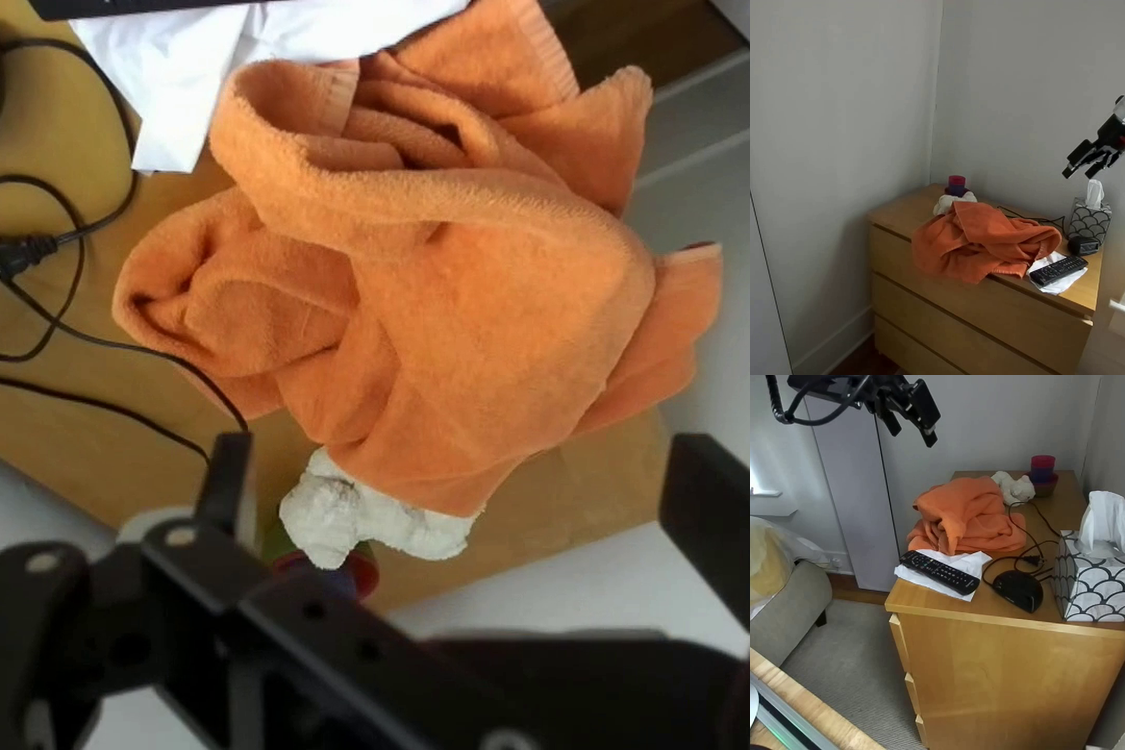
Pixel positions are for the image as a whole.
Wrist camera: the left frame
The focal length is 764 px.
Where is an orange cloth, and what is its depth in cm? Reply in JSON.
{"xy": [473, 303], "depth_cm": 41.7}
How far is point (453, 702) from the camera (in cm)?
7.4
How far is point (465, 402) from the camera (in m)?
0.46
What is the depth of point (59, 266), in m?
0.48
